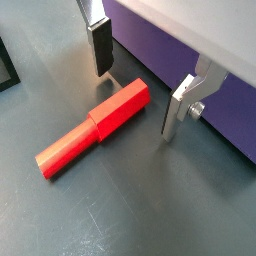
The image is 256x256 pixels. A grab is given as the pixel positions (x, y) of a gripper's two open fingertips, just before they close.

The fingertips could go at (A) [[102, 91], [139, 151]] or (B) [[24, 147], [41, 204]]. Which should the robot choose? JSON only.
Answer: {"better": "A", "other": "slips"}

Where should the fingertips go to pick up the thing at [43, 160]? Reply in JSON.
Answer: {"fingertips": [[90, 95], [124, 170]]}

